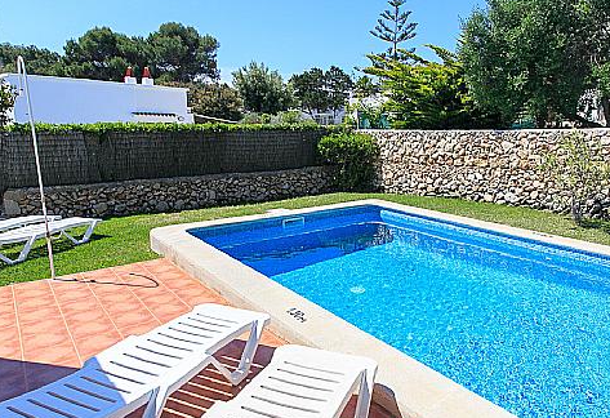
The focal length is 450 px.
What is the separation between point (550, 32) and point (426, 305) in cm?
965

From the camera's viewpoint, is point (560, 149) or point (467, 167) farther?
point (467, 167)

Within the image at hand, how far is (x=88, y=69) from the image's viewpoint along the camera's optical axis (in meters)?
41.1

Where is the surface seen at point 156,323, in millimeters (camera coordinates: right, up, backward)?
(-1455, -1132, -4561)

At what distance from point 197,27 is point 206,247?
44405mm

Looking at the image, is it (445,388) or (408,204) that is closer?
(445,388)

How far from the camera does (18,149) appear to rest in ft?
34.4

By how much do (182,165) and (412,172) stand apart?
6680mm

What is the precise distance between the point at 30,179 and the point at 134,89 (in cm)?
1199

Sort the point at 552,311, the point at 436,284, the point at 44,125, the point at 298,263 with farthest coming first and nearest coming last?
1. the point at 44,125
2. the point at 298,263
3. the point at 436,284
4. the point at 552,311

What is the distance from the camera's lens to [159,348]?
3.16 metres

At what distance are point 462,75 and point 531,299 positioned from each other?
11342 mm

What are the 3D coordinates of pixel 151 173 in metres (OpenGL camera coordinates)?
(-4.02, 0.93, -12.31)

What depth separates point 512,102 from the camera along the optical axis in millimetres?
12542

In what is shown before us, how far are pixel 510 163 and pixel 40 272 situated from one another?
10149mm

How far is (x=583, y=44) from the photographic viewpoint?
458 inches

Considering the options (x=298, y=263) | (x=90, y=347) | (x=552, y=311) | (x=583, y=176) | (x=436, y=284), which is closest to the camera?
(x=90, y=347)

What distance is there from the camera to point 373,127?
2211 centimetres

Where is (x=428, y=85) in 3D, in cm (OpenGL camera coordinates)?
(429, 424, -1545)

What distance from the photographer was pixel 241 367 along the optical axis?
3.40 m

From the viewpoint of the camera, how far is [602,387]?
12.0 feet

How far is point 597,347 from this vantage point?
14.4 ft

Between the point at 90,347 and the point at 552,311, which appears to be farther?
the point at 552,311
